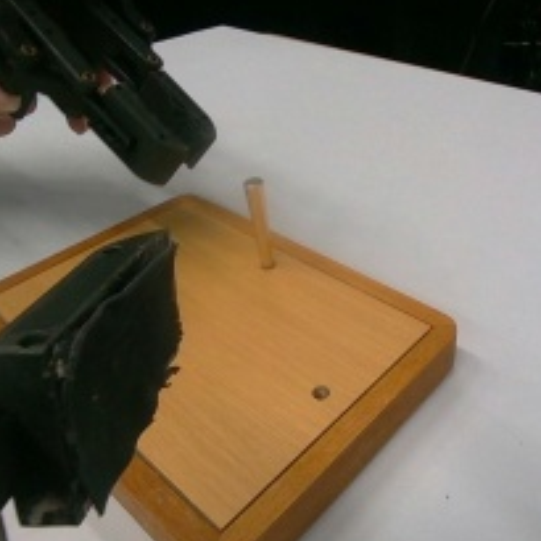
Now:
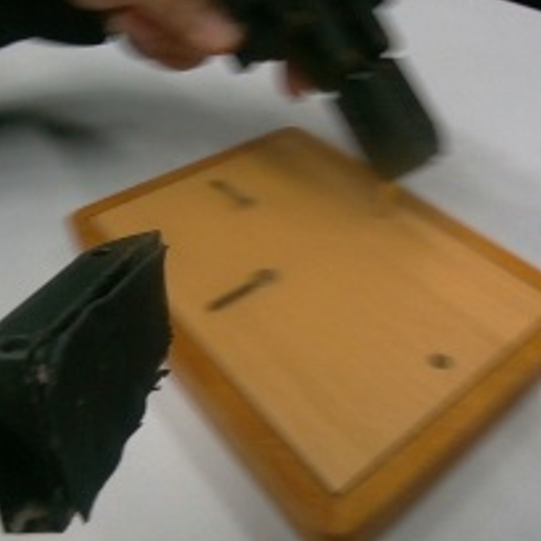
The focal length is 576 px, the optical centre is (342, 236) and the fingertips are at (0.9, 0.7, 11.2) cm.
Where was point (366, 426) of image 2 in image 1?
[250, 461]
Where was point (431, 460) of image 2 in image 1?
[310, 484]
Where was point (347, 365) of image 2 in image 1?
[232, 407]
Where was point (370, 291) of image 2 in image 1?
[256, 337]
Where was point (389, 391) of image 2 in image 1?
[272, 427]
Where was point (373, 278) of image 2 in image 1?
[259, 324]
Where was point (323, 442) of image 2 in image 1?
[208, 482]
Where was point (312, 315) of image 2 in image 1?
[201, 365]
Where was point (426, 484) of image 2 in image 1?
[313, 510]
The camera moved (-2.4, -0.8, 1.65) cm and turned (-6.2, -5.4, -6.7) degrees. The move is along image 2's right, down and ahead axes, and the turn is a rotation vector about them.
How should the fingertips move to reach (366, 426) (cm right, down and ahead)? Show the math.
Match in image 1: (250, 461)
Lens distortion: small
Corrected for the turn = (250, 461) rotated by (6.2, 5.4, 6.7) degrees = (286, 381)
Parallax in x = 286 - 366 = -80 px
Pixels from centre = 286 - 342 = -56 px
Depth = (focal length * move right - pixels from centre * move ahead) / parallax = (576 * (-2.4) - (-56) * 1.65) / (-80) = (-1382.4 - (-92.4)) / (-80) = -1290 / (-80) = 16.1 cm
Right of the camera = (x - centre x) * depth / focal length = (366 - 342) * 16.1 / 576 = 0.7 cm
Down from the camera = (y - centre y) * depth / focal length = (426 - 236) * 16.1 / 576 = 5.3 cm
From the fingertips = (right, down, depth) - fingertips = (0.7, 5.3, 16.1) - (0.9, 0.7, 11.2) = (-0.2, 4.6, 4.9) cm
Between the fingers? no
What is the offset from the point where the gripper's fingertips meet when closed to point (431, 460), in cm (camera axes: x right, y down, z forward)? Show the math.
Match in image 1: (310, 484)
Lens distortion: small
Corrected for the turn = (310, 484) rotated by (6.2, 5.4, 6.7) degrees = (340, 411)
Parallax in x = 340 - 431 = -91 px
Pixels from centre = 340 - 342 = -2 px
Depth = (focal length * move right - pixels from centre * move ahead) / parallax = (576 * (-2.4) - (-2) * 1.65) / (-91) = (-1382.4 - (-3.3)) / (-91) = -1379.1 / (-91) = 15.2 cm
Right of the camera = (x - centre x) * depth / focal length = (431 - 342) * 15.2 / 576 = 2.3 cm
Down from the camera = (y - centre y) * depth / focal length = (460 - 236) * 15.2 / 576 = 5.9 cm
From the fingertips = (right, down, depth) - fingertips = (2.3, 5.9, 15.2) - (0.9, 0.7, 11.2) = (1.4, 5.2, 4.0) cm
Between the fingers? no
